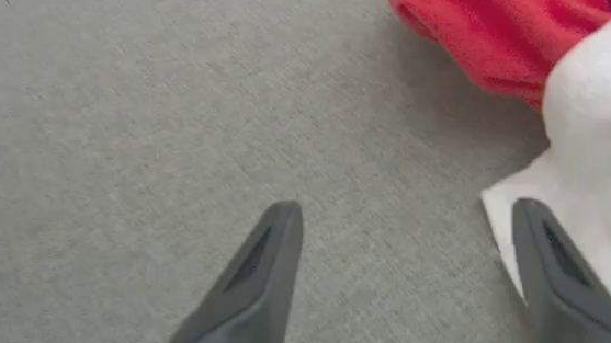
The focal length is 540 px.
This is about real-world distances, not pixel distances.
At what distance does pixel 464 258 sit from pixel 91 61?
17.0 cm

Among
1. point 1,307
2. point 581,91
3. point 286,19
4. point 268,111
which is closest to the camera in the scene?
point 581,91

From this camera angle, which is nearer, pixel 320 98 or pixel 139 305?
pixel 139 305

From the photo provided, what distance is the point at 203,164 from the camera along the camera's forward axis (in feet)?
0.639

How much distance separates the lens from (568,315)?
76 mm

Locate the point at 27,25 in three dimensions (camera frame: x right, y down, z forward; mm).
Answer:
(-121, -65, 256)

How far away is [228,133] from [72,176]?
0.178ft

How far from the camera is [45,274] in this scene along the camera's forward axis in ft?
0.572

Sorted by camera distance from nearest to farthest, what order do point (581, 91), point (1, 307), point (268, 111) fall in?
point (581, 91) < point (1, 307) < point (268, 111)

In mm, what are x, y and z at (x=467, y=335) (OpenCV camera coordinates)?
(47, 48, 151)

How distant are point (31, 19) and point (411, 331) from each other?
0.219 m

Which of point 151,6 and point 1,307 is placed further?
point 151,6

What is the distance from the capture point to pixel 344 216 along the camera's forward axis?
6.99 inches

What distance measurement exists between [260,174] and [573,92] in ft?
0.346

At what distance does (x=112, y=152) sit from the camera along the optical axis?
0.663 feet

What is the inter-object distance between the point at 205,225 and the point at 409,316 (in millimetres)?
72

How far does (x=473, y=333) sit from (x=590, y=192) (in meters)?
0.055

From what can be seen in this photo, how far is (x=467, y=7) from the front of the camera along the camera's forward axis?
180 millimetres

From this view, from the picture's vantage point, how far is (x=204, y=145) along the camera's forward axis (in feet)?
0.658

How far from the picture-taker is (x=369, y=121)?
7.94 inches

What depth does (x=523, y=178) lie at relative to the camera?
0.565 ft

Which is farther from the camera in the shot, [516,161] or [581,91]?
[516,161]

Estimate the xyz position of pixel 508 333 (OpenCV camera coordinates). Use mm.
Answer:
(60, 48, 151)
